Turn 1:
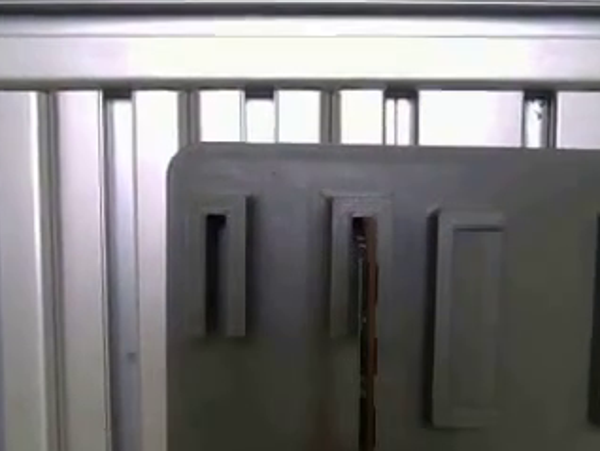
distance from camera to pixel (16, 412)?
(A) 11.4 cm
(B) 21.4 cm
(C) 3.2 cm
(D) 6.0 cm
B
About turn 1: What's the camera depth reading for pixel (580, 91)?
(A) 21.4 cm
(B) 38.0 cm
A
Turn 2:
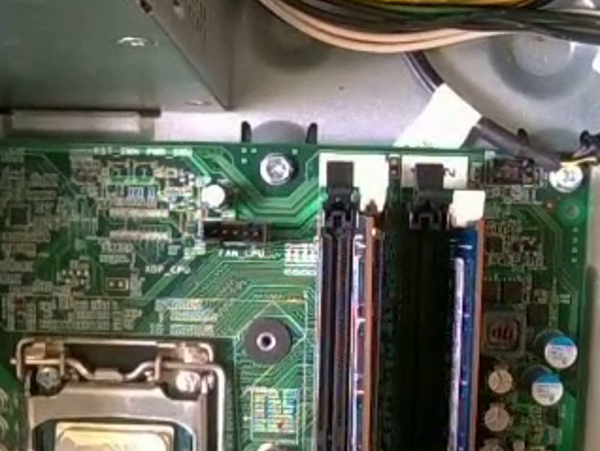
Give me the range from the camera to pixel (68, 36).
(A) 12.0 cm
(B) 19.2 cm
A
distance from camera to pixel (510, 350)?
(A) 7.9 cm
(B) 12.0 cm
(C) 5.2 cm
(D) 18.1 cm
D
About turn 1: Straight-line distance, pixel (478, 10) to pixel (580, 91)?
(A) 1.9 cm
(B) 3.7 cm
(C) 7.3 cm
B
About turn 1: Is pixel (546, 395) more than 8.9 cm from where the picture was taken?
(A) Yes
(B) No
A
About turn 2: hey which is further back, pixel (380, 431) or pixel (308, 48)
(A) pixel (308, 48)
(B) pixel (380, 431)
A
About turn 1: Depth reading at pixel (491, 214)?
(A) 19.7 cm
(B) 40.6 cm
A
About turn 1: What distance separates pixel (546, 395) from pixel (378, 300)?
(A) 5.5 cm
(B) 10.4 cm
A
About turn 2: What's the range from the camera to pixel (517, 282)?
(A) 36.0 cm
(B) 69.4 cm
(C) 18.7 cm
C
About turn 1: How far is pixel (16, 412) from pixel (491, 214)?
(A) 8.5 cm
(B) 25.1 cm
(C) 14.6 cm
C
